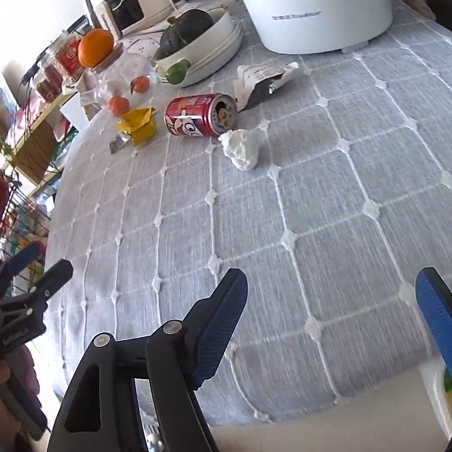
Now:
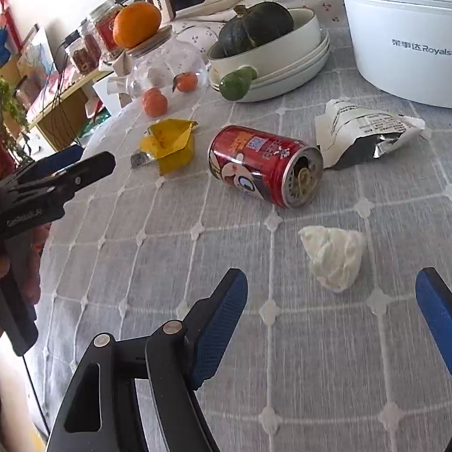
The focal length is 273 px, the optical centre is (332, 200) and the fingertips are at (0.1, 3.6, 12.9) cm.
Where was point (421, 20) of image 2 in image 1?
out of view
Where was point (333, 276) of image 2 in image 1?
[241, 157]
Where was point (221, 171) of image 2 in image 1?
[174, 125]
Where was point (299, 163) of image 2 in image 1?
[218, 106]
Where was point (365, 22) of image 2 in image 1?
[258, 10]
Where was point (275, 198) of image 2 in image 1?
[208, 130]
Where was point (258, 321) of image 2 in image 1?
[204, 204]
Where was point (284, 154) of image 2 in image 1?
[208, 101]
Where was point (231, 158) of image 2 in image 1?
[179, 116]
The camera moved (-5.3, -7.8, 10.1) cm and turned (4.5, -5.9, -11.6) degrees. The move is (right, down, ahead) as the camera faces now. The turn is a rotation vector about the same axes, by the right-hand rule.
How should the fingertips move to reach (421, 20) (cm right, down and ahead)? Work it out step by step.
Match in image 1: out of view, so can't triangulate
Depth ≈ 17.7 cm
Right of the camera ≈ 7.2 cm
Down from the camera ≈ -14.7 cm
From the fingertips = (right, down, depth) - fingertips = (7.2, -14.7, 17.7) - (0.1, 3.6, 12.9) = (7.1, -18.3, 4.8) cm
Between the fingers? no
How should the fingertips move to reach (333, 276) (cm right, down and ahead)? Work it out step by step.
Match in image 1: (241, 157)
Lens distortion: too large to triangulate
Depth ≈ 14.0 cm
Right of the camera = (x - centre x) · depth / focal length = (333 - 332) · 14.0 / 273 = 0.1 cm
Down from the camera = (y - centre y) · depth / focal length = (276 - 200) · 14.0 / 273 = 3.9 cm
From the fingertips = (right, down, depth) - fingertips = (0.1, 3.9, 14.0) - (0.1, 3.6, 12.9) = (0.0, 0.3, 1.1) cm
Between the fingers? maybe
